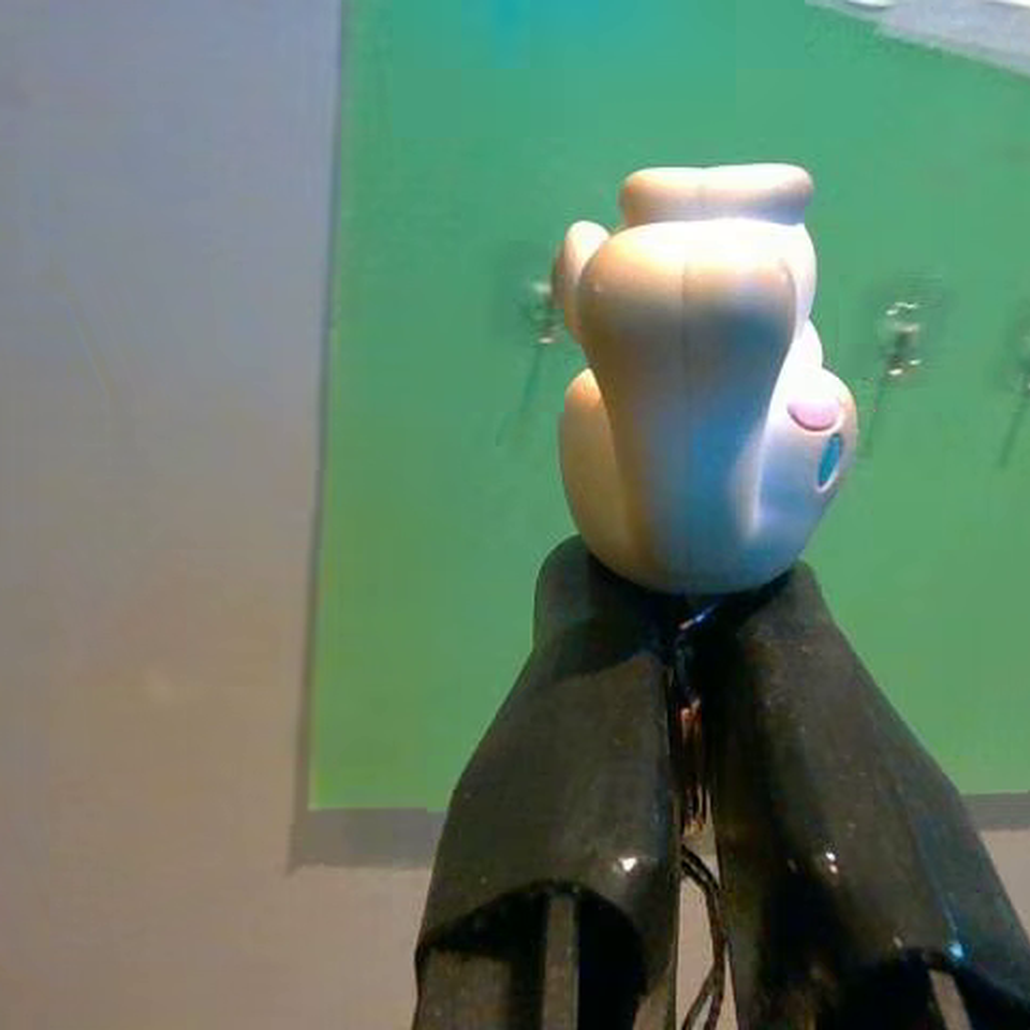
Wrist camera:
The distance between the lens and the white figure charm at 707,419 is 6.9 centimeters.
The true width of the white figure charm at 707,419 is 2.3 centimeters.
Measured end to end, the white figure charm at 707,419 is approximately 3.6 centimeters.
